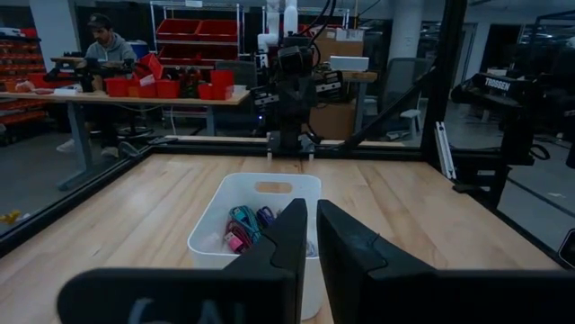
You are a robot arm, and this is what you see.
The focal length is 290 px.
3D distance between pixel column 398, row 20 and pixel column 377, row 122 - 4588 millimetres
3D distance between pixel column 349, row 221 and pixel column 421, row 158 - 768 millimetres
3D distance between pixel column 21, row 175 and pixel column 451, row 22 - 3479 millimetres
camera depth of pixel column 377, row 122 - 746 millimetres
pixel column 451, row 22/pixel column 56, row 183 farther from lens - Pixel column 56, row 183
pixel column 421, row 158 depth estimate - 773 millimetres
pixel column 349, row 221 camera distance - 84 millimetres
